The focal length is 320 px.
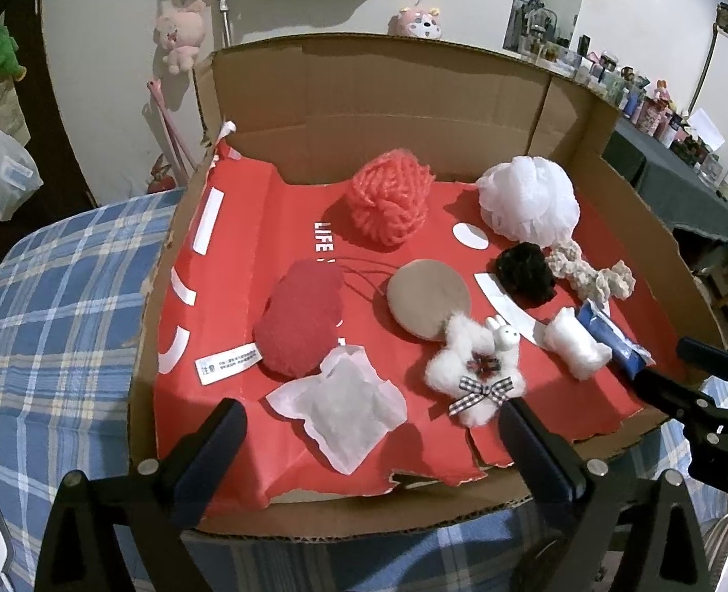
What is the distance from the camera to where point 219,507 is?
103 millimetres

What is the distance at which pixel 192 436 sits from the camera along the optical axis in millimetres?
77

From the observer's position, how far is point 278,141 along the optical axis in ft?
0.77

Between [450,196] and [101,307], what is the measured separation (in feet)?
1.04

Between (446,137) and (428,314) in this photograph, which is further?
(446,137)

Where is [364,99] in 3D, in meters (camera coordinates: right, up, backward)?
(0.000, 0.156, -0.216)

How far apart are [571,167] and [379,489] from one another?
356 millimetres

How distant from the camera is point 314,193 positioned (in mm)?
268

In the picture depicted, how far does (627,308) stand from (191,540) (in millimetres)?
358

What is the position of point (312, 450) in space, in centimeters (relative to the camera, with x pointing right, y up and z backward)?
(-2.6, -7.6, -14.1)

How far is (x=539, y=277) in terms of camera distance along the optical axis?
19.1cm

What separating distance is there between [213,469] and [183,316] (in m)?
0.10

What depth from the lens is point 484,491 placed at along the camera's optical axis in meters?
0.11

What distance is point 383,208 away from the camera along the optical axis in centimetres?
20.1

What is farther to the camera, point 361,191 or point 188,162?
point 188,162

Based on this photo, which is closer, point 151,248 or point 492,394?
point 492,394

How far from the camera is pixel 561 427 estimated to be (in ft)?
0.49

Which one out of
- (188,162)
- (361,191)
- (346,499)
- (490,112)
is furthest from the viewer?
(188,162)

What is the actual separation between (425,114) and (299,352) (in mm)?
214

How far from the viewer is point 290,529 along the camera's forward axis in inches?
3.74

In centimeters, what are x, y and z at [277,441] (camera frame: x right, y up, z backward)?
(-4.4, -7.2, -14.1)

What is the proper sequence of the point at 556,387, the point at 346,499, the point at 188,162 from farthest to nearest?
the point at 188,162 → the point at 556,387 → the point at 346,499

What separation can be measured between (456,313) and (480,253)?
8.5 centimetres
